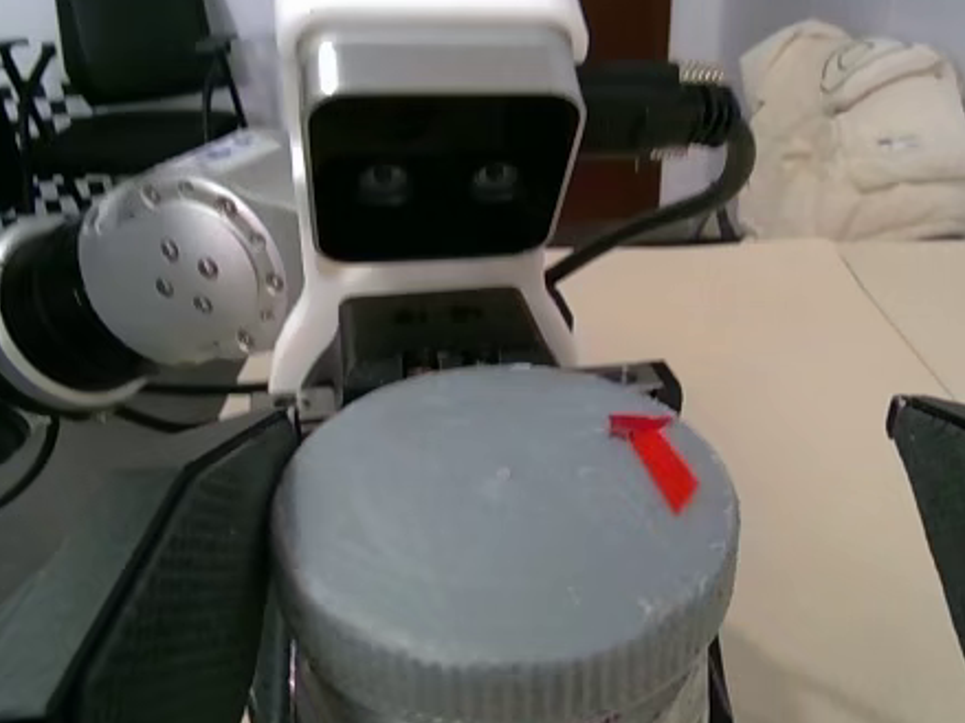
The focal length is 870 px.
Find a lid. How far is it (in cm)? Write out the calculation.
Location: (491, 572)
Edge pixels: (275, 552), (735, 552)
Span in pixels = 735 − 275 = 460 px
Actual span ≈ 4.4 cm
Distance from the camera = focal length × actual span ÷ span in pixels = 870 × 4.4 ÷ 460 = 8.3 cm
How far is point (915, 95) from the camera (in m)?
0.98
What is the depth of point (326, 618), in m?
0.08
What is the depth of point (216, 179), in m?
0.24
